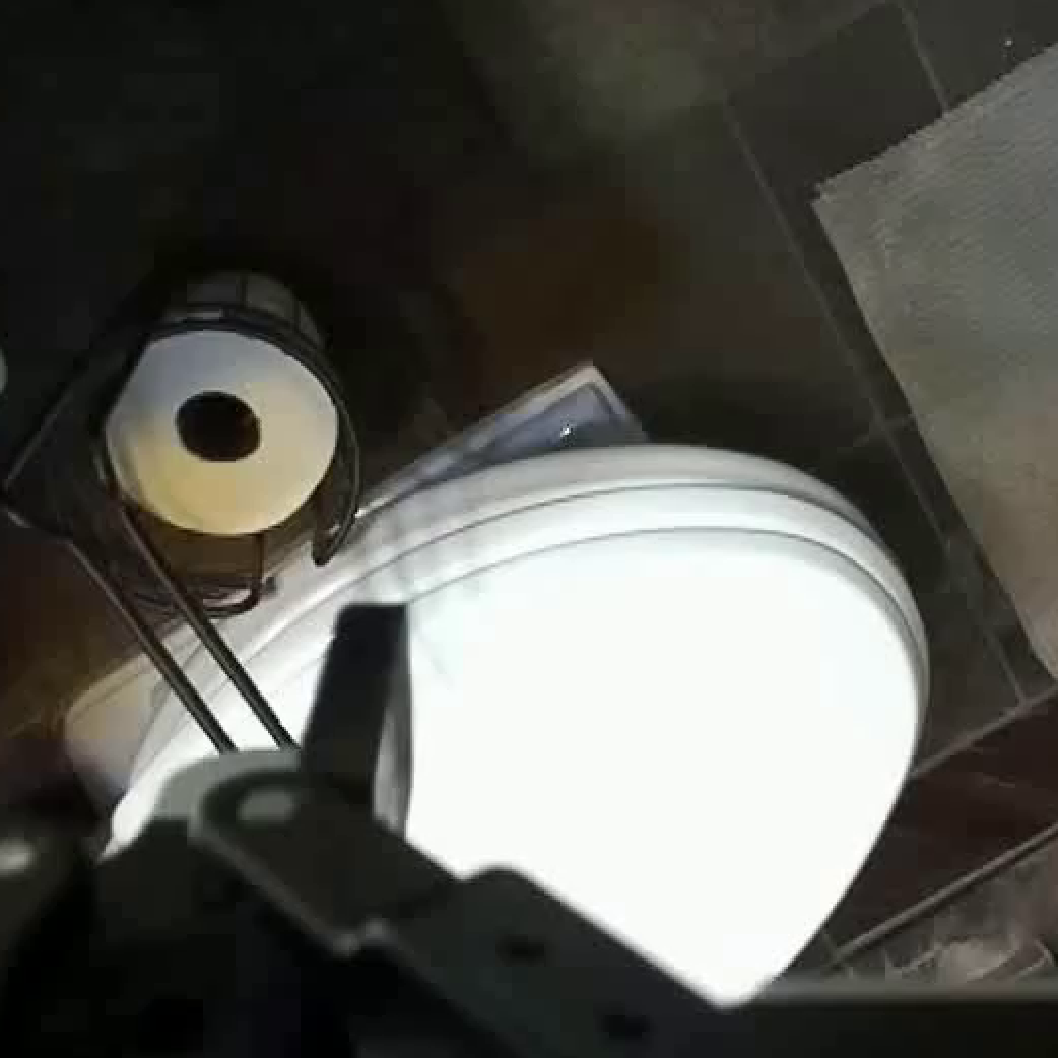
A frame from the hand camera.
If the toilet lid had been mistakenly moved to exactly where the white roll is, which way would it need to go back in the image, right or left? right
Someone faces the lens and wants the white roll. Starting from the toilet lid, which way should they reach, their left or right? right
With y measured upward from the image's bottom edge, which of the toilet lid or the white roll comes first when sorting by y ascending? the toilet lid
